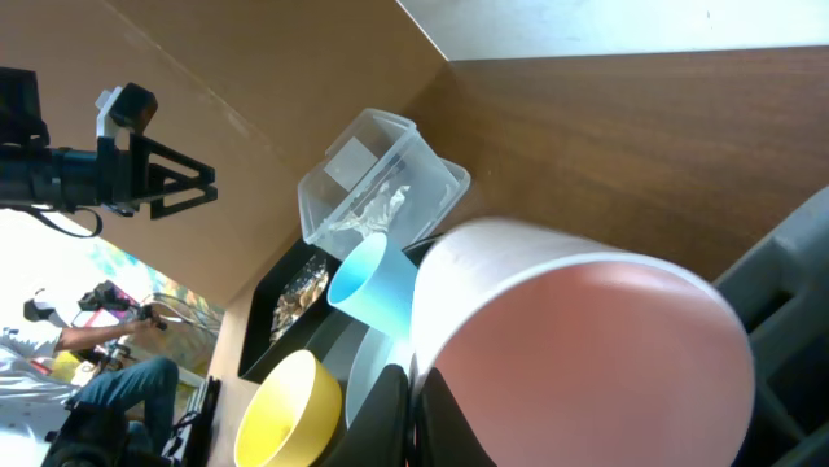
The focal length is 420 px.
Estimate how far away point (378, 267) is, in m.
0.334
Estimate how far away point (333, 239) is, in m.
0.479
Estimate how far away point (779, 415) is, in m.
0.144
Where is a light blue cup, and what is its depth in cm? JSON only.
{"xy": [372, 283], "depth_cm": 33.2}
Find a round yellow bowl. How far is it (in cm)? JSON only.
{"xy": [303, 427], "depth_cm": 36.2}
